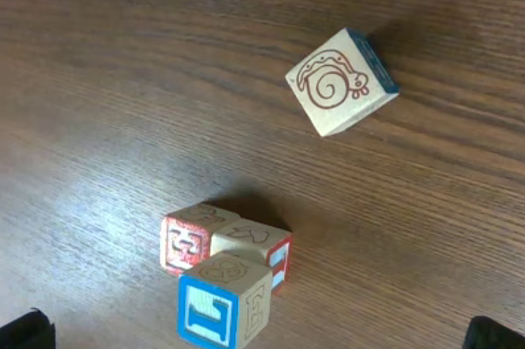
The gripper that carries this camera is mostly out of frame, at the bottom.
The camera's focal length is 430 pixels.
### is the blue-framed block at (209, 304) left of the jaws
yes

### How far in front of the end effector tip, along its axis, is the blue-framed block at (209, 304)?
6.7 cm

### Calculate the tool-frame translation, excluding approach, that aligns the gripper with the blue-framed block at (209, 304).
left 2.0 cm, down 4.9 cm

